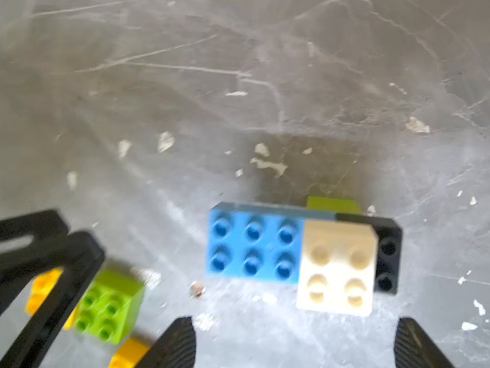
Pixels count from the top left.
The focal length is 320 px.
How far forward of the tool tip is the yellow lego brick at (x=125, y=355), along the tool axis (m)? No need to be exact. 0.07 m
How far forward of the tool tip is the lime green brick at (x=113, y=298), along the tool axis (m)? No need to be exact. 0.08 m
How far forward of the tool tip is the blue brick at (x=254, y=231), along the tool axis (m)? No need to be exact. 0.06 m
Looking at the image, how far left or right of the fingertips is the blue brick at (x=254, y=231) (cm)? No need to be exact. left: 2 cm
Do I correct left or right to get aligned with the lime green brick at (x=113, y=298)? left
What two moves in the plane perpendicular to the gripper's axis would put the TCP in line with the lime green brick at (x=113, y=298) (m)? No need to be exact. left: 0.12 m, down: 0.08 m
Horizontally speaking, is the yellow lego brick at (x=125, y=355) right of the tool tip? nope
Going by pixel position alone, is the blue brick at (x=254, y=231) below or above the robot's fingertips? above
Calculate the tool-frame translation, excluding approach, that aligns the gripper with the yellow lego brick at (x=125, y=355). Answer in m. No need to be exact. left: 0.11 m, down: 0.12 m
